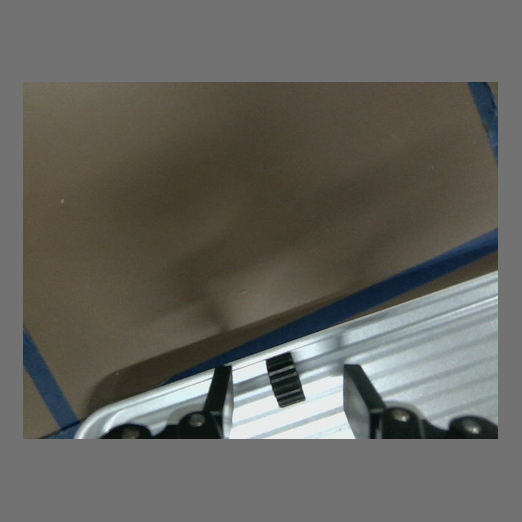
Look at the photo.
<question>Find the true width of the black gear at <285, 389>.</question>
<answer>1.3cm</answer>
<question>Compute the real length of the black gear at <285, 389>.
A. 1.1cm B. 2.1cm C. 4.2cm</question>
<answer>B</answer>
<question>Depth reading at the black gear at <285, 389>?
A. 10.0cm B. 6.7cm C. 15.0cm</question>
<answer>C</answer>
